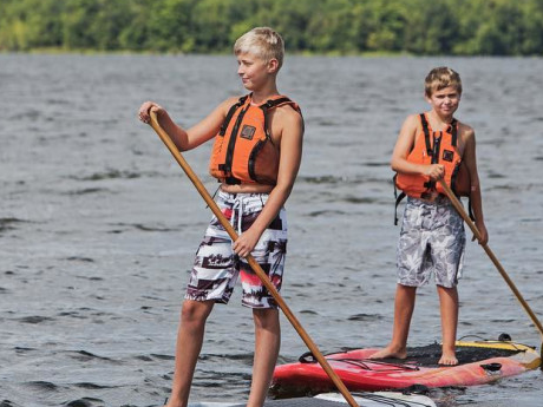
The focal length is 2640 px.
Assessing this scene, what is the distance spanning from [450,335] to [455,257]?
74 centimetres

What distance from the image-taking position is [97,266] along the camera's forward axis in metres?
29.7

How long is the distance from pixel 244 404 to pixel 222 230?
89.9 inches

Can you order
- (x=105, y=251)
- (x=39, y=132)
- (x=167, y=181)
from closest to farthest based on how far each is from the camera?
(x=105, y=251) < (x=167, y=181) < (x=39, y=132)

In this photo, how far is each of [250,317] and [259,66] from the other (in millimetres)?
10304

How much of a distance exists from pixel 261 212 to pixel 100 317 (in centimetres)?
990

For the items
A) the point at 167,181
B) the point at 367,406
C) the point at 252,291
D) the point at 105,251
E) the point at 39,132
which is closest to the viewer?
the point at 252,291

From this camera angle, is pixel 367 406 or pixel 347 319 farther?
pixel 347 319

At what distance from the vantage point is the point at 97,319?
23929 millimetres

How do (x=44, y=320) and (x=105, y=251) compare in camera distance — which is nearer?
(x=44, y=320)

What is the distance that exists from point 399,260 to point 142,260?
458 inches

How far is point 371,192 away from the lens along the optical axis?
4550 centimetres

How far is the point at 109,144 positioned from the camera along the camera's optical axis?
2645 inches

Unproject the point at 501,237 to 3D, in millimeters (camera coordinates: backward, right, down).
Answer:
(-34676, 3013, 449)

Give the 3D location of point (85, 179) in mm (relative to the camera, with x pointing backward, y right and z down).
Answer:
(-49111, -3463, -440)

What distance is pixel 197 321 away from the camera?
14784 mm

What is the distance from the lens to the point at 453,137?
18.7 meters

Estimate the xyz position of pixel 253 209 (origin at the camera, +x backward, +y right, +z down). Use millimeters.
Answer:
(-14462, -100, 32)

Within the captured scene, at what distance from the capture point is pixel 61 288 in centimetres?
2683

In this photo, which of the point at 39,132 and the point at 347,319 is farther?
the point at 39,132

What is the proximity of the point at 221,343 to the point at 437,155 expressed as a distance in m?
4.08

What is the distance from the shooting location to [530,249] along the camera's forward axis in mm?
32586

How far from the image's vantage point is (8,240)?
33.3m
